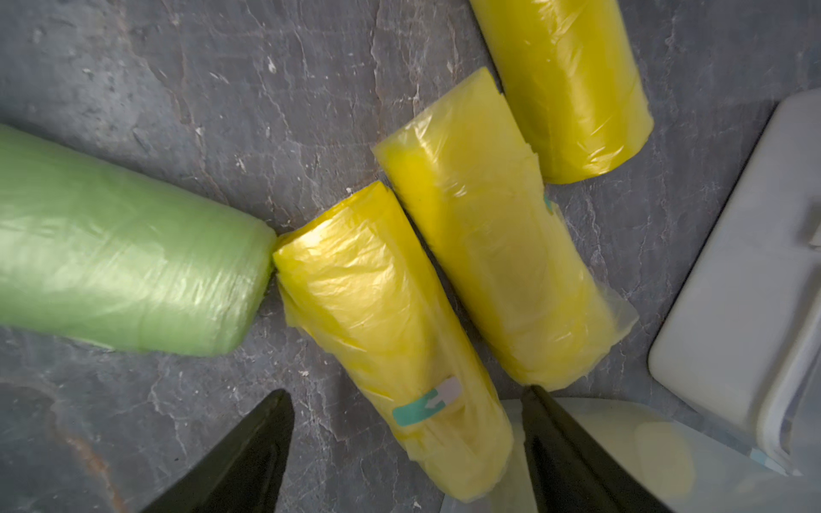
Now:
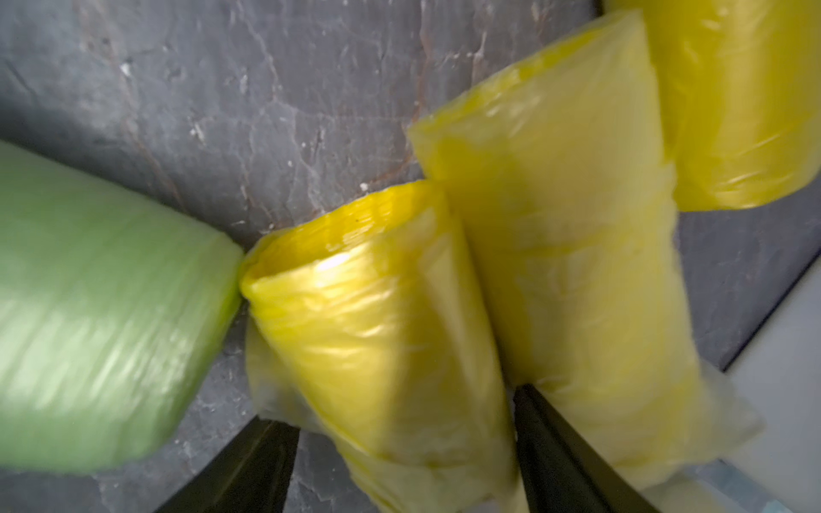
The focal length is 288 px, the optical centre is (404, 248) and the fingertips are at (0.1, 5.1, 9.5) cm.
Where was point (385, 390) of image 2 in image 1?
[367, 300]
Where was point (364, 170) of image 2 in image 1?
[347, 179]
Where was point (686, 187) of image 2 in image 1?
[564, 166]
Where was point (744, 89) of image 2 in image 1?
[576, 98]
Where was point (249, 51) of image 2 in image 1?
[270, 112]
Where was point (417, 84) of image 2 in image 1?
[377, 120]
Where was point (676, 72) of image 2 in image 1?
[536, 95]
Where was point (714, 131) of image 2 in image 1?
[568, 127]
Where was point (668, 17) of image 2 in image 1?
[522, 63]
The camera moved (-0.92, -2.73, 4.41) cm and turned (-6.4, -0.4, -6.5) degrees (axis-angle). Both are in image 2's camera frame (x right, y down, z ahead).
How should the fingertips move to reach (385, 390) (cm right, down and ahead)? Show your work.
Match in image 1: (367, 300)
Lens distortion: small
Corrected for the turn = (367, 300) rotated by (6.4, 0.4, 6.5) degrees = (366, 263)
Shift in y = 263 - 390 = -127 px
Pixels from centre = 263 - 248 = 15 px
Depth = (focal length × move down - pixels from centre × move ahead) / shift = (288 × (-2.73) - 15 × 4.41) / (-127) = (-786.24 - 66.15) / (-127) = -852.39 / (-127) = 6.7 cm
Right of the camera ≈ -0.4 cm
Down from the camera ≈ 3.1 cm
From the fingertips = (right, down, depth) - fingertips = (-0.4, 3.1, 6.7) - (0.1, 5.1, 9.5) = (-0.5, -2.0, -2.8) cm
Between the fingers? no
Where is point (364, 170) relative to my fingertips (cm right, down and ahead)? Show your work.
Match in image 1: (347, 179)
Lens distortion: small
Corrected for the turn = (347, 179) rotated by (6.4, 0.4, 6.5) degrees = (357, 138)
Shift in y = 138 - 170 = -32 px
Pixels from centre = 138 - 248 = -110 px
Depth = (focal length × move down - pixels from centre × move ahead) / shift = (288 × (-2.73) - (-110) × 4.41) / (-32) = (-786.24 - (-485.1)) / (-32) = -301.14 / (-32) = 9.4 cm
Right of the camera = (x - centre x) × depth / focal length = (364 - 404) × 9.4 / 288 = -1.3 cm
Down from the camera = (y - centre y) × depth / focal length = (170 - 248) × 9.4 / 288 = -2.5 cm
From the fingertips = (right, down, depth) - fingertips = (-1.3, -2.5, 9.4) - (0.1, 5.1, 9.5) = (-1.4, -7.6, -0.1) cm
Between the fingers? no
